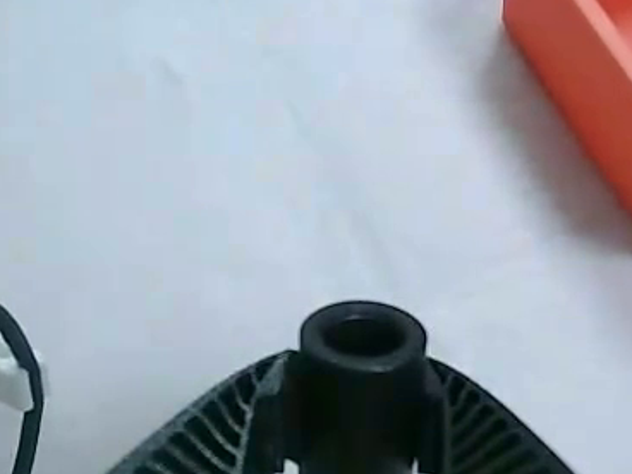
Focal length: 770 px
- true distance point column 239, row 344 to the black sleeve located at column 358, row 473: 119 mm
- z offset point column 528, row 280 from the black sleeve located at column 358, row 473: 106 mm
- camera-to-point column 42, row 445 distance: 240 mm
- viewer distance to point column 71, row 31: 301 mm
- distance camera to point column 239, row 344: 240 mm
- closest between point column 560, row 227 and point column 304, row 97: point column 560, row 227
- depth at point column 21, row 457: 239 mm
